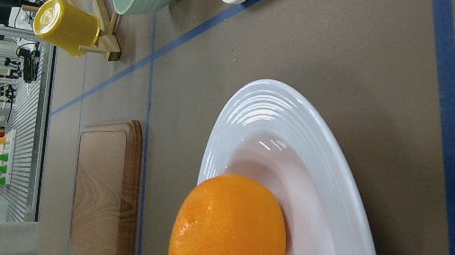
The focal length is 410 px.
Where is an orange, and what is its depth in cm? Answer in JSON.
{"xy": [228, 231], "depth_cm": 22.1}
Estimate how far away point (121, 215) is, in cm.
51.3
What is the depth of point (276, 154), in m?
0.242
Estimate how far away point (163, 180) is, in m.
0.455
